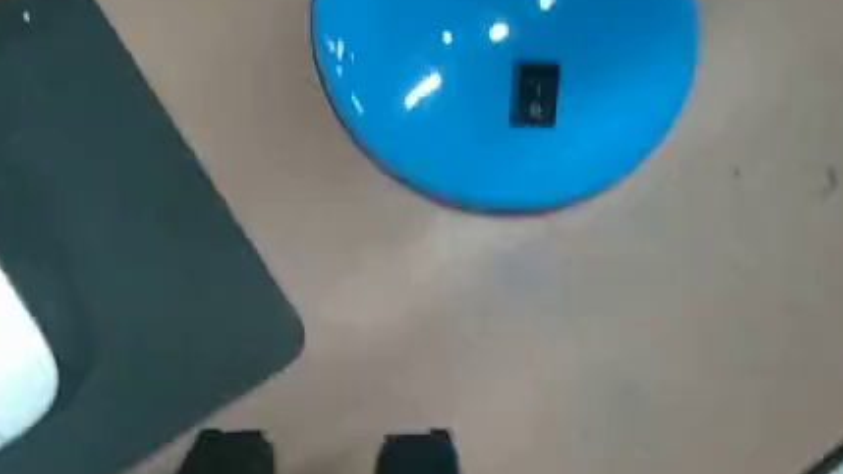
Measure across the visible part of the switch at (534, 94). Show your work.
Actual size ≈ 2.0 cm
Endpoints: (532, 126), (537, 61)
Size in pixels = √((537 - 532)² + (126 - 61)²) = 65 px
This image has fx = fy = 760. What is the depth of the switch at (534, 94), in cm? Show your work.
Distance = focal length × actual size / size in pixels = 760 × 2.0 / 65 = 23.4 cm
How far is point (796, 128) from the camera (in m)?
0.281
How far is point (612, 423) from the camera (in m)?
0.261
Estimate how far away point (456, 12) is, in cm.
26.9
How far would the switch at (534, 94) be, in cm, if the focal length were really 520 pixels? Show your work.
Distance = focal length × actual size / size in pixels = 520 × 2.0 / 65 = 16.0 cm
